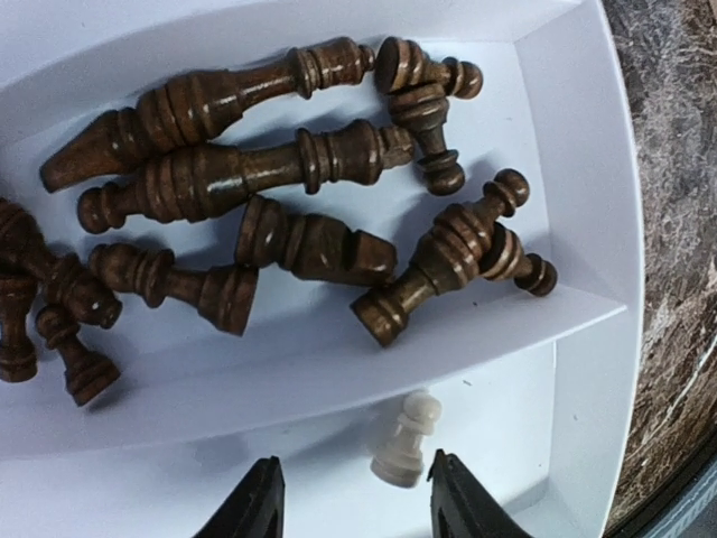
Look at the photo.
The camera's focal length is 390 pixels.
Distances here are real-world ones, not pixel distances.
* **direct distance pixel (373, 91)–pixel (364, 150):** 0.9 in
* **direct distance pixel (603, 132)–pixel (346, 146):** 2.5 in
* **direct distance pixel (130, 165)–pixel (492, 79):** 3.9 in
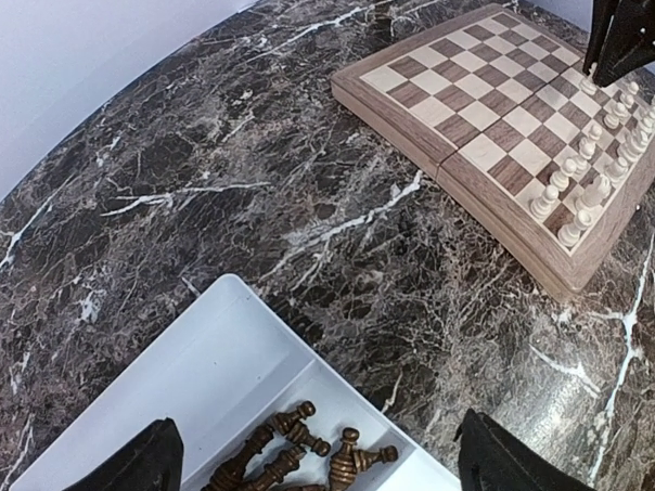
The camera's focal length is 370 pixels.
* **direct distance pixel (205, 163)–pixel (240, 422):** 9.0 in
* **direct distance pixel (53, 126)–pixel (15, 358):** 12.1 in
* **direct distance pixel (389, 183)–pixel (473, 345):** 5.7 in
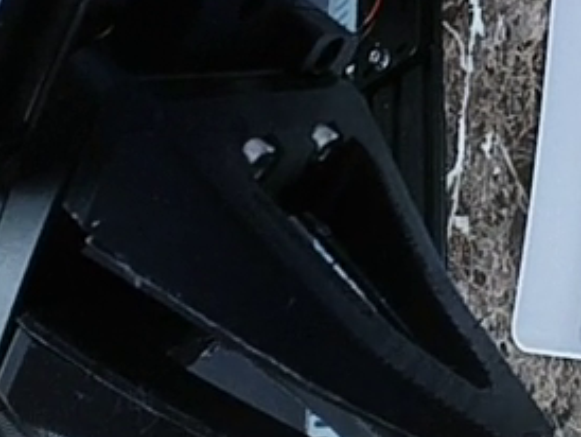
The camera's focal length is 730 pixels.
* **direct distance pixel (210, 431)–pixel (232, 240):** 1.2 in
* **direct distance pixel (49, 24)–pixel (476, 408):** 3.2 in
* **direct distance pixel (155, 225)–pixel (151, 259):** 0.2 in
